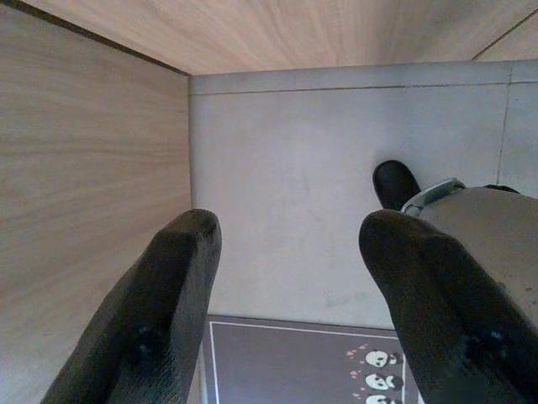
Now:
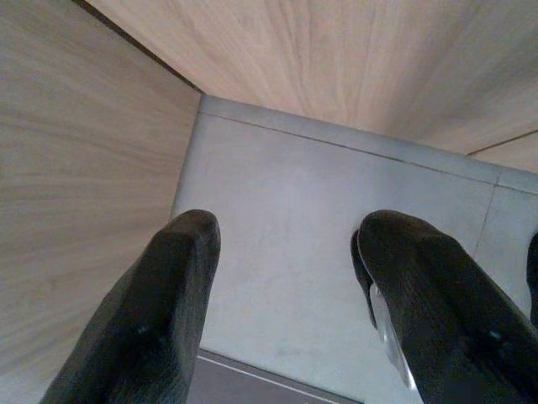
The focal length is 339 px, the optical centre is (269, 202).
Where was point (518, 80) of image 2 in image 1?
out of view
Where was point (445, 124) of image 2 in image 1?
[439, 33]
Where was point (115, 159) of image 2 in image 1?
[123, 161]
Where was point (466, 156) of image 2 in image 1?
[470, 61]
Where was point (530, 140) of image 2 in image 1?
[534, 21]
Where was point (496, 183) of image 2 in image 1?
[509, 82]
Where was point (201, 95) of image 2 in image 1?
[188, 78]
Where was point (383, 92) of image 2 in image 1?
[363, 16]
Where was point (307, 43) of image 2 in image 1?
out of view
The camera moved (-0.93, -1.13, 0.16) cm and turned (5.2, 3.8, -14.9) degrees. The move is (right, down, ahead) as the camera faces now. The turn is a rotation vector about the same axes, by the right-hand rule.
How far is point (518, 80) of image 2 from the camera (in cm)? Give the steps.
In image 1: out of view, so can't triangulate
Depth ≈ 26.3 cm
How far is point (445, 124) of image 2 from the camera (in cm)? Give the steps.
In image 1: (439, 33)
Lens distortion: small
Without the rotation = (439, 33) rotated by (-5.2, -3.8, 14.9) degrees = (438, 117)
Shift in x = 438 - 445 = -7 px, too small to triangulate
Depth ≈ 44.6 cm
